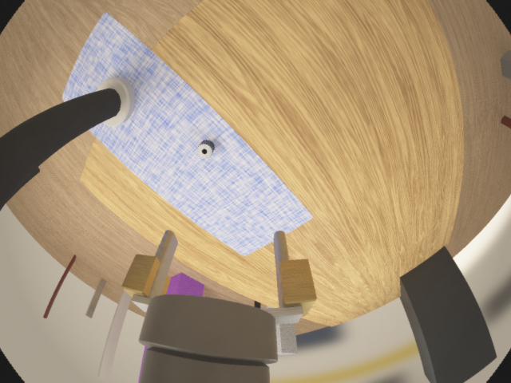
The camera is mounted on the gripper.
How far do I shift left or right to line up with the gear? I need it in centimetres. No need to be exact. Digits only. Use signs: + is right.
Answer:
-5
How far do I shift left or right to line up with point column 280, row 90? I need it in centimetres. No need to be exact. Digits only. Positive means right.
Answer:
7
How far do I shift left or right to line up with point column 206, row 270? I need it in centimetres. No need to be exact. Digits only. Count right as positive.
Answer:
-12
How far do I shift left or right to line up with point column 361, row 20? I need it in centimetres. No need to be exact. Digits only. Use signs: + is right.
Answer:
20
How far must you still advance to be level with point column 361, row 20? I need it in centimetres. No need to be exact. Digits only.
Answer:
19
